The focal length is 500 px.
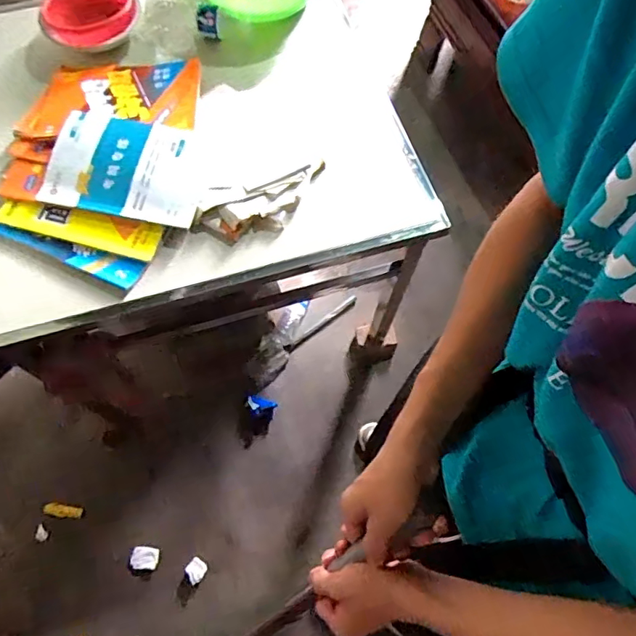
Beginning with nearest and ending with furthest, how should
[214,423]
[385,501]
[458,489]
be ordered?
[385,501], [458,489], [214,423]

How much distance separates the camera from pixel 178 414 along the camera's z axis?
1261 mm

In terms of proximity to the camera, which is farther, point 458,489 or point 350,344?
point 350,344

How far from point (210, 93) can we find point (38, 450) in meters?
0.950

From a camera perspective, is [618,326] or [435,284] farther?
[435,284]

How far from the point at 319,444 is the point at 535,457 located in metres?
0.964

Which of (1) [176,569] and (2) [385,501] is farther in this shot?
(1) [176,569]

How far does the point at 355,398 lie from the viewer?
4.489 ft

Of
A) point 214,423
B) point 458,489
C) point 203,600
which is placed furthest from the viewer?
point 214,423

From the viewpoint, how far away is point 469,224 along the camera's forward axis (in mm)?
1520

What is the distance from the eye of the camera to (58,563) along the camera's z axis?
116.9 cm

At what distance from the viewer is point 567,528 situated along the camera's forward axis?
0.376m

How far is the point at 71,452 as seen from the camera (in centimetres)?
126.0

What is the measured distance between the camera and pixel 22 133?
0.889 meters

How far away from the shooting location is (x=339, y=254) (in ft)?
2.782

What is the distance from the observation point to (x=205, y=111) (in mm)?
948

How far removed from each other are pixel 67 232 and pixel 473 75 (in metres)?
1.530

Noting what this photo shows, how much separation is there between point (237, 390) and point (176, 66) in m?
0.773

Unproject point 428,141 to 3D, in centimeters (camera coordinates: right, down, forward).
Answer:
(41.2, -65.9, 185.7)

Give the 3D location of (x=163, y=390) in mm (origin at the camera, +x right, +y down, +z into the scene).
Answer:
(-378, 179, 1220)

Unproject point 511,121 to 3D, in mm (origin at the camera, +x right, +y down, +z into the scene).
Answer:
(607, -616, 1564)

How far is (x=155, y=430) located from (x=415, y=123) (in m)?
1.385
